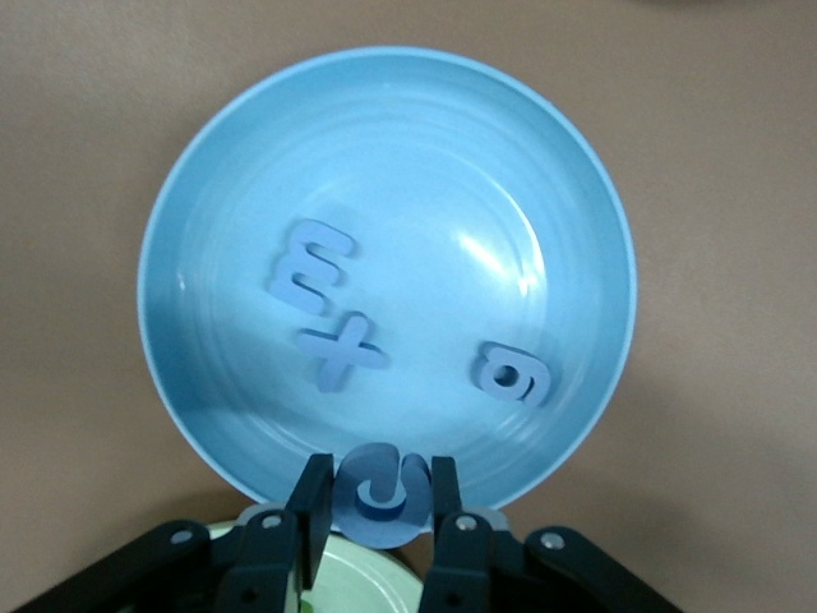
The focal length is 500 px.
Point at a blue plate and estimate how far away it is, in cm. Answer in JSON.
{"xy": [383, 114], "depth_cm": 19.1}
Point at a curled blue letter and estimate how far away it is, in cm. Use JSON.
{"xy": [379, 496], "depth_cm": 14.3}
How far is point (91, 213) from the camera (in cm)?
20.1
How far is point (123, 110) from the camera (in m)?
0.19
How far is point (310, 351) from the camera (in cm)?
21.2
